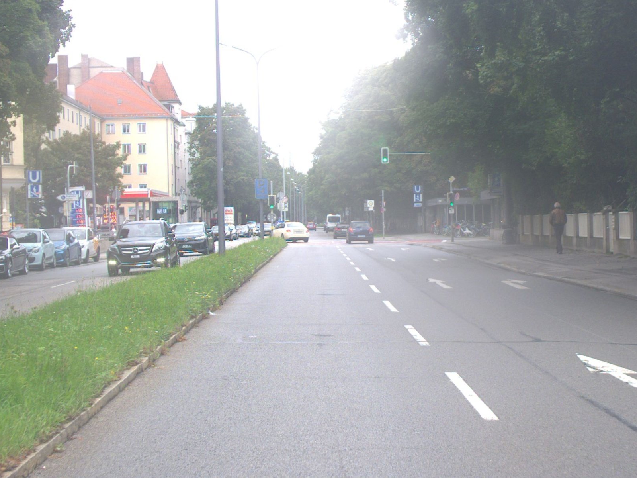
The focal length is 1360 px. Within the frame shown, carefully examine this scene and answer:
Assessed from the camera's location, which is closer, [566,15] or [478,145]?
[566,15]

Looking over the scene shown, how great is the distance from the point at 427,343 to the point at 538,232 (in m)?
50.9

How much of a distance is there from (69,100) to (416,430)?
4287cm

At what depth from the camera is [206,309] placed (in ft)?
63.7

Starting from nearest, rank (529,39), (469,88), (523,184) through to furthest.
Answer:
1. (529,39)
2. (469,88)
3. (523,184)

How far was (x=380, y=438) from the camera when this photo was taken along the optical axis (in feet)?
31.7

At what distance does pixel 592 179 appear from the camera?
5373 centimetres

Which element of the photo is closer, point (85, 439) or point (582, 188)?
point (85, 439)

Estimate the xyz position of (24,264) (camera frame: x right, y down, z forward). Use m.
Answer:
(-9.52, 0.81, 44.28)

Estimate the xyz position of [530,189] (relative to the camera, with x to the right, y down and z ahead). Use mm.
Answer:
(10149, -2378, 65258)

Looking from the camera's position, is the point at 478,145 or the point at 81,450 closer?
the point at 81,450

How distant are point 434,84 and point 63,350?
48.2m

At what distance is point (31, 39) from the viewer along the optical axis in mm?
42306

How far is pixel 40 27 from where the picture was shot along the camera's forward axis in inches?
1669

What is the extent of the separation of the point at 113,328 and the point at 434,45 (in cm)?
4442

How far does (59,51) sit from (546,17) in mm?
18108

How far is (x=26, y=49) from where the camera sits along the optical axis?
42.4 meters

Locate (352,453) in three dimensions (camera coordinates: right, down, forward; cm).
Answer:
(23, 142, 910)

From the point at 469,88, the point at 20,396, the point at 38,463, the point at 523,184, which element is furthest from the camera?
the point at 523,184

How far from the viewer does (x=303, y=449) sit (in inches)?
363

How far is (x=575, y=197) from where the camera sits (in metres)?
56.2

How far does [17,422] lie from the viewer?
8.20 m

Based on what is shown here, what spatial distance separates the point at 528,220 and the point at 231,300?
47.4m
